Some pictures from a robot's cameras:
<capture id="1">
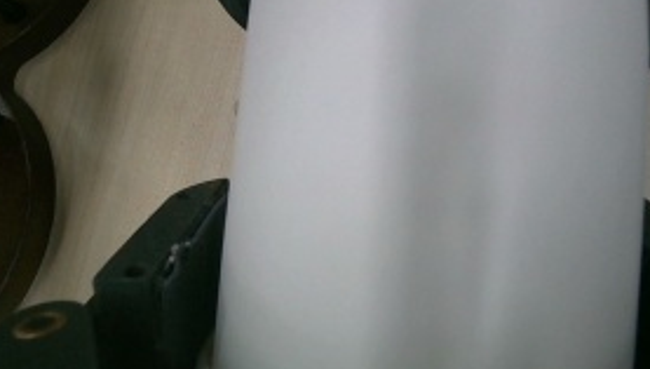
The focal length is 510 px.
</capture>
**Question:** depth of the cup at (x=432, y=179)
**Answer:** 5.0 centimeters

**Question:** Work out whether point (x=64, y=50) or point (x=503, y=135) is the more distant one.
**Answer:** point (x=64, y=50)

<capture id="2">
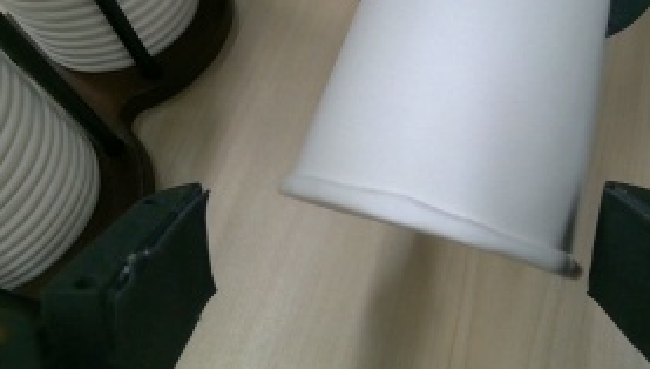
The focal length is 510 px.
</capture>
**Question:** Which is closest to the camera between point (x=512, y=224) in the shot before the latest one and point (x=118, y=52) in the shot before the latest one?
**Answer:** point (x=512, y=224) in the shot before the latest one

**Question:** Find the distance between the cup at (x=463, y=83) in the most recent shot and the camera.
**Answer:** 9.2 centimeters

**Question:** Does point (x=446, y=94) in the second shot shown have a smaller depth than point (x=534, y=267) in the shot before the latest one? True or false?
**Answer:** false

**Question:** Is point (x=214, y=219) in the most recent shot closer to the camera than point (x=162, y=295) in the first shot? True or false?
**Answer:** false

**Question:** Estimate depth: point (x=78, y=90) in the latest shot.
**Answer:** 21.8 centimeters

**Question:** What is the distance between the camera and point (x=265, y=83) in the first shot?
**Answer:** 5.9 centimeters

